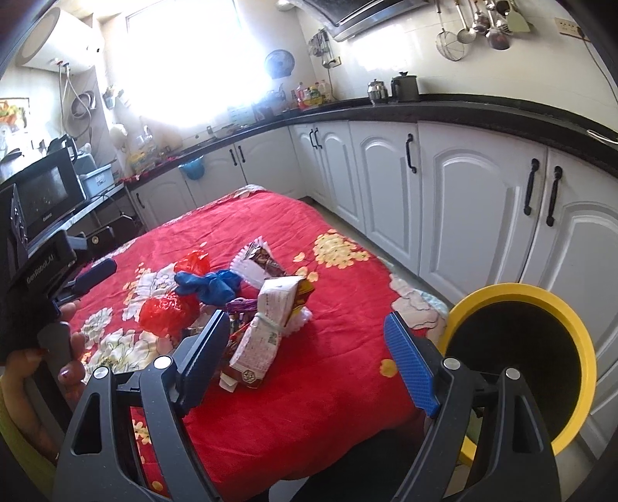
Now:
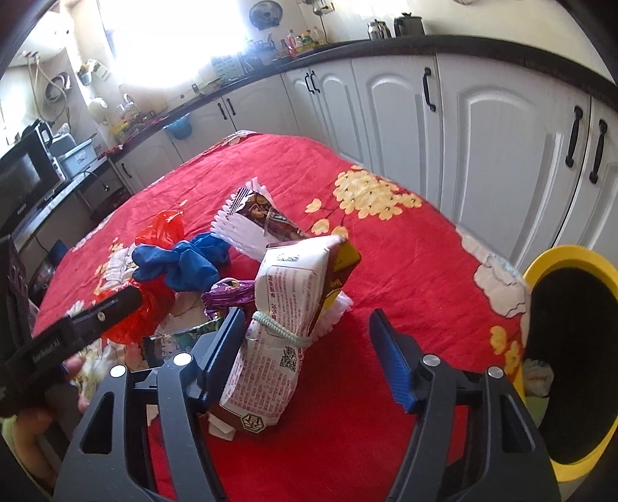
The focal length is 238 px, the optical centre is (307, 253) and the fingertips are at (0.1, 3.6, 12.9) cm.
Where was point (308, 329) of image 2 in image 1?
[284, 323]
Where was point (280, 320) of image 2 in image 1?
[270, 317]
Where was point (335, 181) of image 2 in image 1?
[315, 241]
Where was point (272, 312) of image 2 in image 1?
[266, 313]
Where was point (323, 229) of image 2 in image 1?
[303, 273]
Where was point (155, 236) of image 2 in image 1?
[189, 267]
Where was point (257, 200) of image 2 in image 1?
[261, 252]
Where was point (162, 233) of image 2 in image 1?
[195, 266]
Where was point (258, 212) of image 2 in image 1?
[262, 259]
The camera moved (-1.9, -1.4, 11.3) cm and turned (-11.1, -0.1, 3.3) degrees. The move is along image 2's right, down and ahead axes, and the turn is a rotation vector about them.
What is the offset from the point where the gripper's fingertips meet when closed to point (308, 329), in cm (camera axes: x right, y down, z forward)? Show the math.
Match in image 1: (284, 323)
Lens distortion: small
Without the rotation = (284, 323) rotated by (11.1, 0.1, -3.3) degrees = (288, 276)
Disparity in y = 276 - 329 = -53 px
Pixels from centre = 276 - 253 = 23 px
Depth = (focal length × move down - pixels from centre × move ahead) / disparity = (238 × (-1.4) - 23 × 11.3) / (-53) = (-333.2 - 259.9) / (-53) = -593.1 / (-53) = 11.2 cm
Right of the camera = (x - centre x) × depth / focal length = (308 - 307) × 11.2 / 238 = 0.0 cm
Down from the camera = (y - centre y) × depth / focal length = (329 - 253) × 11.2 / 238 = 3.6 cm
Offset = (right, down, depth) - fingertips = (0.0, 3.6, 11.2) - (0.1, 3.6, 12.9) = (-0.1, 0.0, -1.7) cm
Between the fingers? yes
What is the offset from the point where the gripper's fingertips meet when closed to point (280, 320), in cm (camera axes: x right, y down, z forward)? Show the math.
Match in image 1: (270, 317)
Lens distortion: small
Without the rotation = (270, 317) rotated by (11.1, 0.1, -3.3) degrees = (274, 271)
Disparity in y = 271 - 320 = -49 px
Pixels from centre = 271 - 253 = 18 px
Depth = (focal length × move down - pixels from centre × move ahead) / disparity = (238 × (-1.4) - 18 × 11.3) / (-49) = (-333.2 - 203.4) / (-49) = -536.6 / (-49) = 11.0 cm
Right of the camera = (x - centre x) × depth / focal length = (280 - 307) × 11.0 / 238 = -1.2 cm
Down from the camera = (y - centre y) × depth / focal length = (320 - 253) × 11.0 / 238 = 3.1 cm
Offset = (right, down, depth) - fingertips = (-1.2, 3.1, 11.0) - (0.1, 3.6, 12.9) = (-1.3, -0.5, -1.9) cm
Between the fingers? yes
